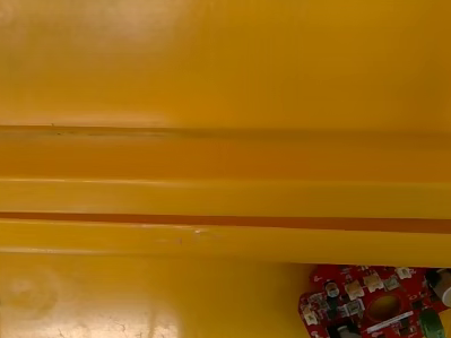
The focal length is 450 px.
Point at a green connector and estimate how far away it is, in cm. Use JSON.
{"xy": [430, 322], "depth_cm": 25.2}
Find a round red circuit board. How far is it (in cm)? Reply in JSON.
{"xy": [387, 310], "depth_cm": 25.6}
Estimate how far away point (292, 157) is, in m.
0.196
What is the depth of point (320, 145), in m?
0.214
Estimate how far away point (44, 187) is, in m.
0.170
